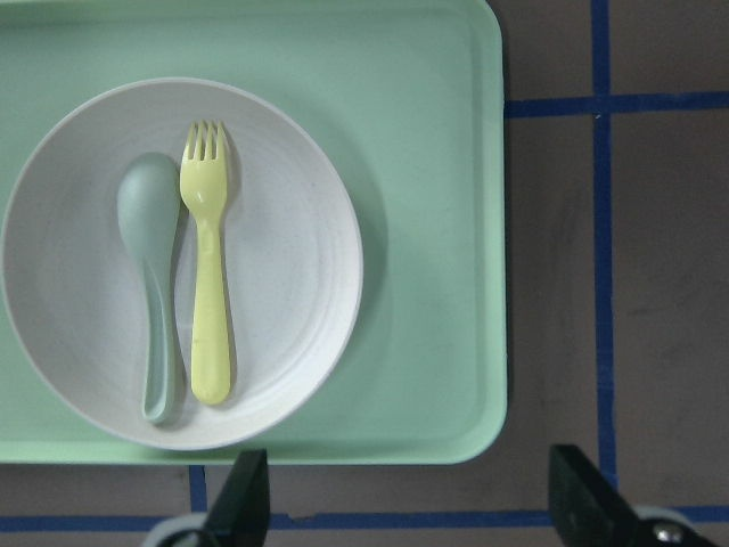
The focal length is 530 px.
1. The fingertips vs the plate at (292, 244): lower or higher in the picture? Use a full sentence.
The fingertips are lower in the picture.
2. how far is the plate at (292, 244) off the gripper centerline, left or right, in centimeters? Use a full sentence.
The lateral move that lines the hand up with the plate at (292, 244) is 5.7 cm left.
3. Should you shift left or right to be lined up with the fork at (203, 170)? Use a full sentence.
Relative to the gripper, the fork at (203, 170) is on the left.
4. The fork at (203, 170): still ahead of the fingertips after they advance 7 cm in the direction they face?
Yes
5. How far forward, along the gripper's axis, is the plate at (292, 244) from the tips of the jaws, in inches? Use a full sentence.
The axial distance from the jaws to the plate at (292, 244) is 6.0 in.
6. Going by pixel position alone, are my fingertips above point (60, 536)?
Yes.
